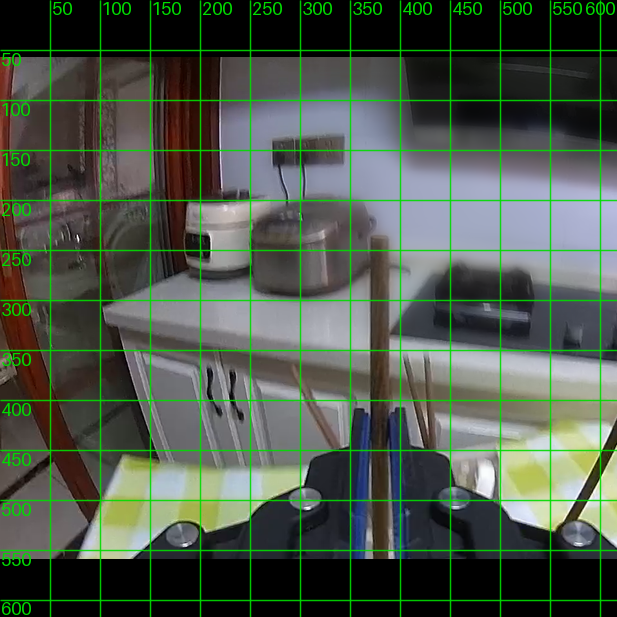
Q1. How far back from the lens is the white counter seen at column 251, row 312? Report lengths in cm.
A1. 89

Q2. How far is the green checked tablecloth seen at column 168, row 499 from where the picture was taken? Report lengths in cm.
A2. 48

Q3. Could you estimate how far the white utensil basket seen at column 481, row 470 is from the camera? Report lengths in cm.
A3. 32

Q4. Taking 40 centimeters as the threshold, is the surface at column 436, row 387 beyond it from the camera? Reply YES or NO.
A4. YES

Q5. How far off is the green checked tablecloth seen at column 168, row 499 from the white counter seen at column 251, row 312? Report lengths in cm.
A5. 48

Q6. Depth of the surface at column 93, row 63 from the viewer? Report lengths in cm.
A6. 93

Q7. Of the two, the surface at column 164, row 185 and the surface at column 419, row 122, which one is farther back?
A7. surface at column 164, row 185

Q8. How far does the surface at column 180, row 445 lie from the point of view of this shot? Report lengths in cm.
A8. 109

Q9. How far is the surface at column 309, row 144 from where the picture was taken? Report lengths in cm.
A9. 121

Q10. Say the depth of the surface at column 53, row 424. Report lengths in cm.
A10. 95

